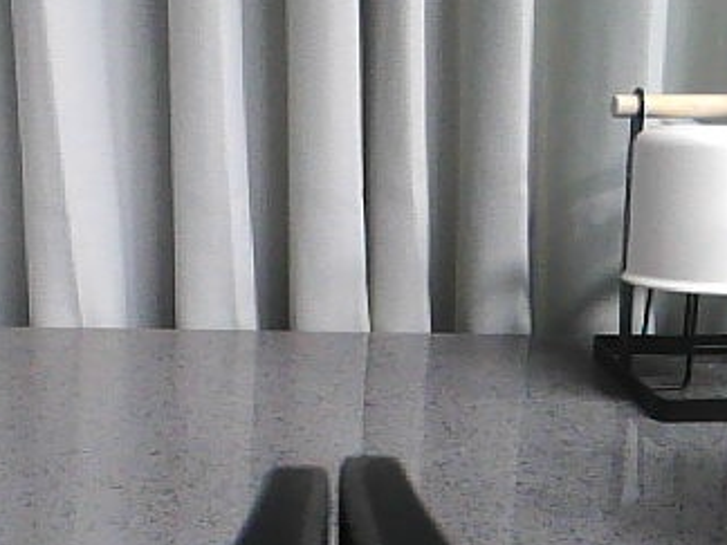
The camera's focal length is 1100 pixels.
Which is nearer to the camera, would you say: pixel (586,384) or pixel (144,133)?
[A] pixel (586,384)
[B] pixel (144,133)

A

How far is pixel (391,140) from me, looking through this camera?
[A] 340 centimeters
[B] 711 centimeters
[C] 78 centimeters
[D] 162 centimeters

C

Determine whether pixel (396,23) is positioned at a distance of less than 37 centimeters from the camera.
[A] Yes
[B] No

B

How far off is pixel (633,377) from whoever took this picture?
[A] 43 centimeters
[B] 66 centimeters

B

Camera-to-pixel (52,530) range?
[A] 24 centimeters
[B] 47 centimeters

B

Need depth of pixel (474,402) from the camera.
[A] 126 centimeters
[B] 244 centimeters
[C] 65 centimeters

C

Not the pixel distance, the real one: how far is pixel (52,530) from pixel (633,377)?
[A] 36 centimeters
[B] 78 centimeters
[C] 172 centimeters
[D] 16 centimeters

A

